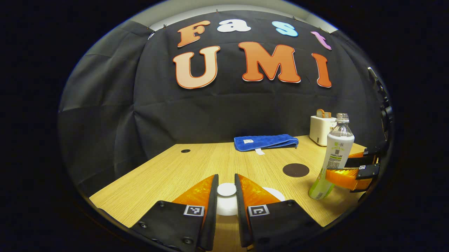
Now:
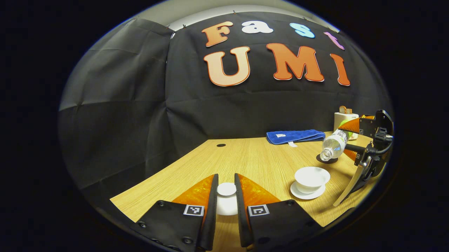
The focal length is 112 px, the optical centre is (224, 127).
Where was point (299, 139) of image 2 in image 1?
[267, 145]
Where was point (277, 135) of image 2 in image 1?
[244, 141]
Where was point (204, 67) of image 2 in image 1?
[173, 69]
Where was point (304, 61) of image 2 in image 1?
[279, 60]
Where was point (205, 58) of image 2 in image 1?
[174, 59]
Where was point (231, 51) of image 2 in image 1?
[201, 51]
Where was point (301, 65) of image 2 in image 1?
[275, 65]
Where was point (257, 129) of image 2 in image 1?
[224, 134]
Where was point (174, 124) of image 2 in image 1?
[141, 128]
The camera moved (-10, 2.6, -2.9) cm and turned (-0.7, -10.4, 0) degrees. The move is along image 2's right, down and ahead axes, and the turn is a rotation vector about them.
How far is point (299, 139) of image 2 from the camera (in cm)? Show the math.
In image 1: (267, 145)
Lens distortion: too large to triangulate
Estimated depth ≈ 55.4 cm
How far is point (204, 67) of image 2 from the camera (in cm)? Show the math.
In image 1: (173, 69)
Lens distortion: too large to triangulate
Estimated depth ≈ 71.9 cm
